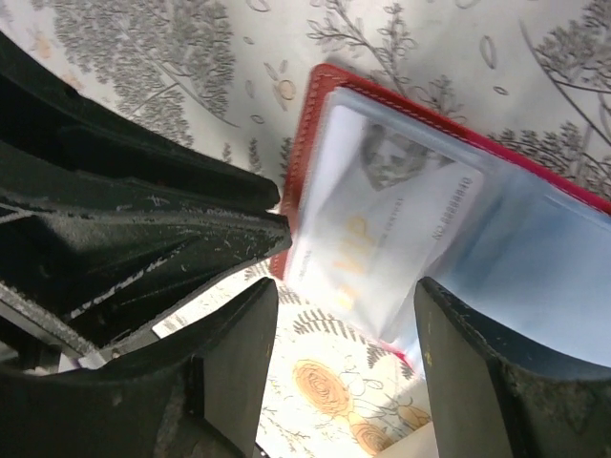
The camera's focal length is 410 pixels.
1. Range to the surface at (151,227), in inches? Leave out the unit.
5.5
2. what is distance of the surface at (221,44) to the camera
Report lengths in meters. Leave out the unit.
0.172
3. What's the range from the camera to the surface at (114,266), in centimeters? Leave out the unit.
14.5
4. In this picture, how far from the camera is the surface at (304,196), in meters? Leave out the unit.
0.169
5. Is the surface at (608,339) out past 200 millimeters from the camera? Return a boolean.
false
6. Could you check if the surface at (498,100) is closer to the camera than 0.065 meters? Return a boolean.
false
